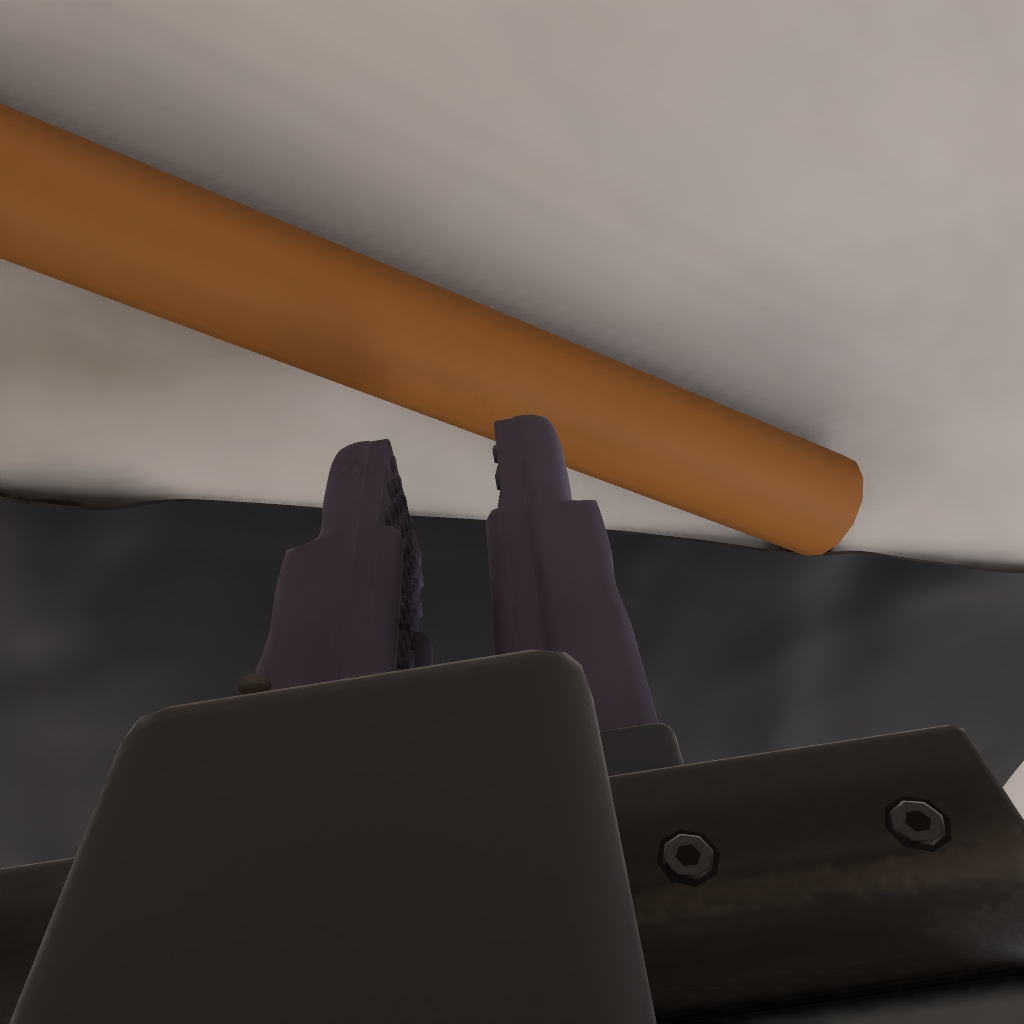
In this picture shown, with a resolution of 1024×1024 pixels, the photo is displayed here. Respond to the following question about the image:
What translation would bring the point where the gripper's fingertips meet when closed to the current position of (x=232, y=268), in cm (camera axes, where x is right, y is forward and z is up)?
(-4.4, 0.8, 4.4)

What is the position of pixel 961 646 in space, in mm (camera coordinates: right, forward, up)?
(145, 274, -43)

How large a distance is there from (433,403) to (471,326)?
1.8 centimetres

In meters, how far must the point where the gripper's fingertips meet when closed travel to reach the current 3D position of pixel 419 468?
0.07

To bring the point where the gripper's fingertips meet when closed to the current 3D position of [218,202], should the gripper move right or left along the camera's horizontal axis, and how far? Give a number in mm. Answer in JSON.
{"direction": "left", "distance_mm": 48}

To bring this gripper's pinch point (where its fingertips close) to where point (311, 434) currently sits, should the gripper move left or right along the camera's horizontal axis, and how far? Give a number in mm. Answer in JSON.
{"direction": "left", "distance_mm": 41}

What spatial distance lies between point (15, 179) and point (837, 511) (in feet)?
0.62

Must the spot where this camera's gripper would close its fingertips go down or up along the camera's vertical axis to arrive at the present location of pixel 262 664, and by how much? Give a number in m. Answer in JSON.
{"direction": "down", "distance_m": 0.023}

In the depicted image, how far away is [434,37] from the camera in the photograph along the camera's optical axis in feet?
0.55

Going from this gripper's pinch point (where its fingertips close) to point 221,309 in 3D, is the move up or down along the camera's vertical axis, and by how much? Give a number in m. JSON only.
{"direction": "up", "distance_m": 0.037}

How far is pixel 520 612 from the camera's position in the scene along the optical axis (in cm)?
10.7

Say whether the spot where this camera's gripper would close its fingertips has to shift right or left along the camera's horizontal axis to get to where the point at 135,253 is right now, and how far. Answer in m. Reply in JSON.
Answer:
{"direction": "left", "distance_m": 0.061}

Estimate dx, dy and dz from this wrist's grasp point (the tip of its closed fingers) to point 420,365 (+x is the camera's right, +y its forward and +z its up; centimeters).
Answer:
(-0.9, 2.0, 2.7)

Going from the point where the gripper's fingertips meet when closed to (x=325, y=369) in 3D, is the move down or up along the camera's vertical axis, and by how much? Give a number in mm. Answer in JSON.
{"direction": "up", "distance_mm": 27}

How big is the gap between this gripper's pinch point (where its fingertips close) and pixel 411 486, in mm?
72

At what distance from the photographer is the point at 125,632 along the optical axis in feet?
0.80

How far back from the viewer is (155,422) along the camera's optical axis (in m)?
0.21

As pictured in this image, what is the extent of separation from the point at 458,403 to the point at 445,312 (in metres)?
0.02

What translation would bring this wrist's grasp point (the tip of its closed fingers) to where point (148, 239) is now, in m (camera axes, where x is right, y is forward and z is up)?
(-0.059, 0.003, 0.048)

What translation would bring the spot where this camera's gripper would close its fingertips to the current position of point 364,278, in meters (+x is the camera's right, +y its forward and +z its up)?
(-0.020, 0.016, 0.044)
